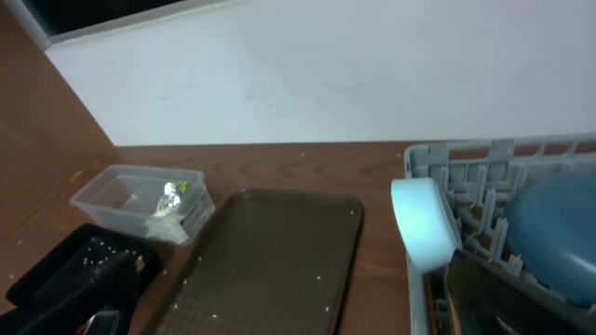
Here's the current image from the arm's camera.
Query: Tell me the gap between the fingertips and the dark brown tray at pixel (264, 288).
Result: about 43 cm
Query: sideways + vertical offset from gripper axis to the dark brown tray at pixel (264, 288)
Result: left 5 cm, down 32 cm
